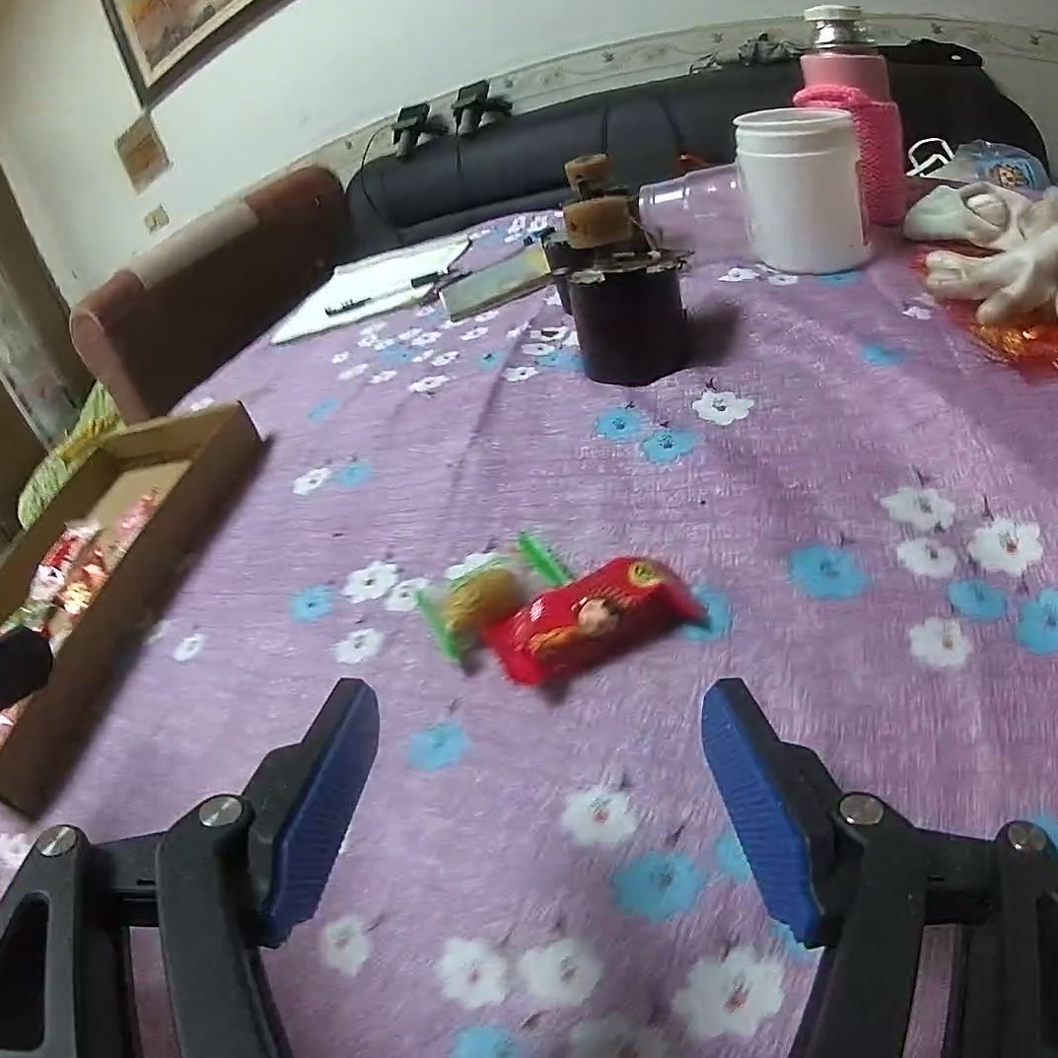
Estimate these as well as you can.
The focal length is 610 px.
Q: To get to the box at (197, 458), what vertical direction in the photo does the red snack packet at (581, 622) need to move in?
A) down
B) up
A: B) up
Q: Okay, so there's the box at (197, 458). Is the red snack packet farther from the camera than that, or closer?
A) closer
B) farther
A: A) closer
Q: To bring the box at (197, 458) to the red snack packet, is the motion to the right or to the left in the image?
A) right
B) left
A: A) right
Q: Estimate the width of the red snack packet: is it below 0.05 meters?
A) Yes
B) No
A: A) Yes
